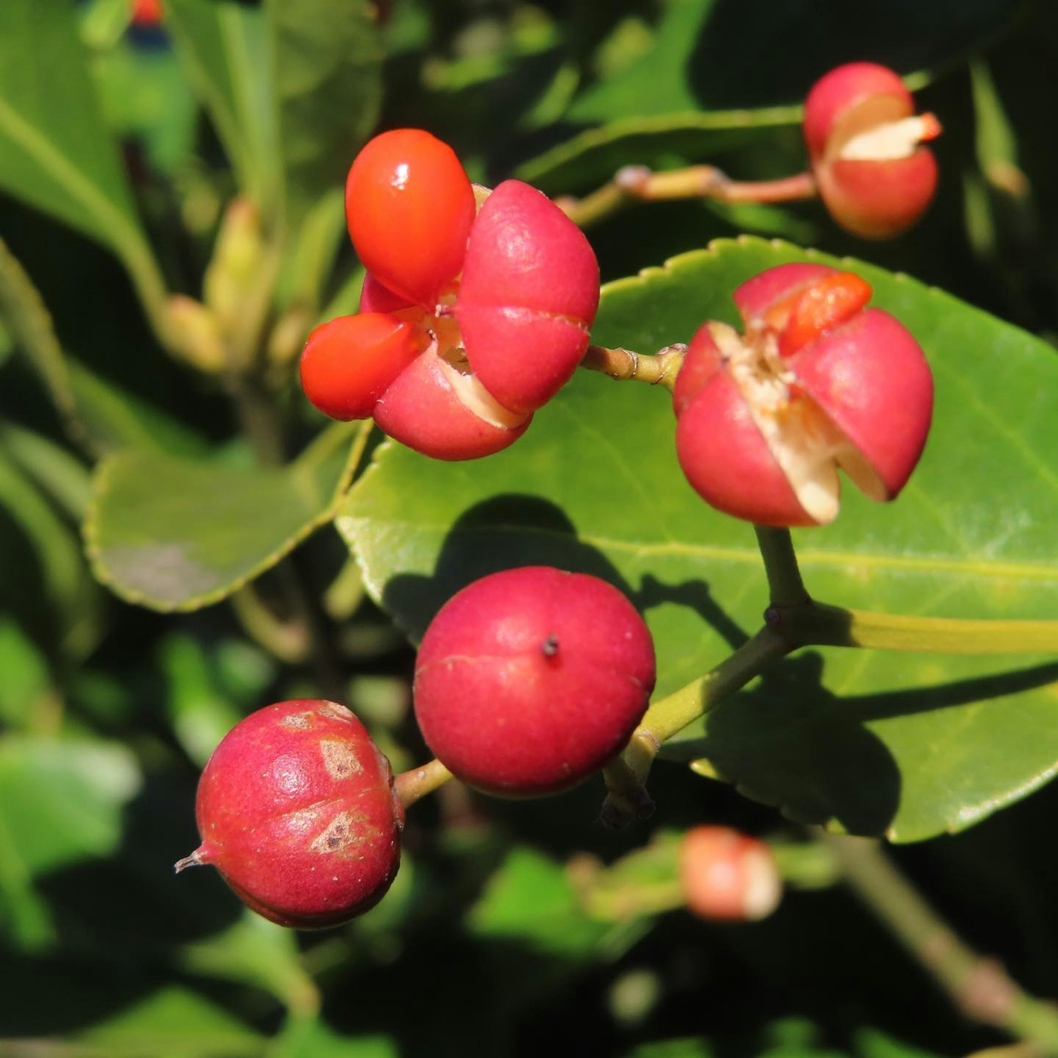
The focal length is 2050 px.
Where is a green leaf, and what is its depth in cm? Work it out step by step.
Position in the image: (210, 518)
Endpoints: (89, 555), (356, 468)
Size in the image = √((356 − 89)² + (555 − 468)²) = 281 px
True size ≈ 1.4 cm
Depth = focal length × true size ÷ size in the image = 2050 × 1.4 ÷ 281 = 10.2 cm
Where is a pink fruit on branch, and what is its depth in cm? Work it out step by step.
Position in the image: (458, 301)
Endpoints: (445, 145), (471, 456)
Size in the image = √((471 − 445)² + (456 − 145)²) = 312 px
True size ≈ 1.0 cm
Depth = focal length × true size ÷ size in the image = 2050 × 1.0 ÷ 312 = 6.6 cm
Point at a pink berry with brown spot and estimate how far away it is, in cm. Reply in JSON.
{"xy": [800, 400], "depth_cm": 6.6}
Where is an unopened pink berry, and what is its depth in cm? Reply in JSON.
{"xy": [531, 680], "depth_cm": 6.7}
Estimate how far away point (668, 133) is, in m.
0.101
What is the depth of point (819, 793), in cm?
8.3
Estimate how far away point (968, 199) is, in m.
0.120
